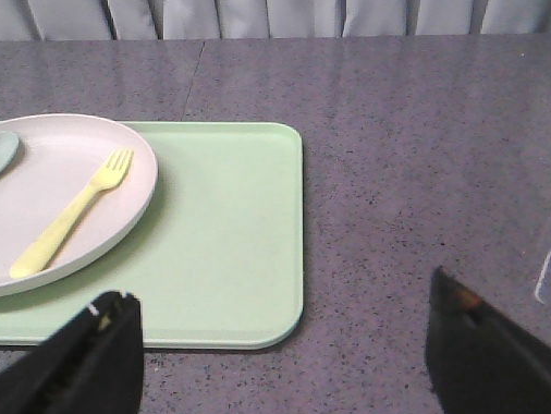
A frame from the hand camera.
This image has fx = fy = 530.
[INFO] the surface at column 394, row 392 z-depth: 33.1 cm
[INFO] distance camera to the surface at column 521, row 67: 64.9 cm
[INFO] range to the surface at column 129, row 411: 11.0 cm
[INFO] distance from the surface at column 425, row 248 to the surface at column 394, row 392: 12.8 cm
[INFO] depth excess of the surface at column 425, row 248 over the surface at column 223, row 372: 7.8 cm
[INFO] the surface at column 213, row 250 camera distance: 42.1 cm
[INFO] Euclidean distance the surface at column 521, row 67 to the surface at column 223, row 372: 52.5 cm
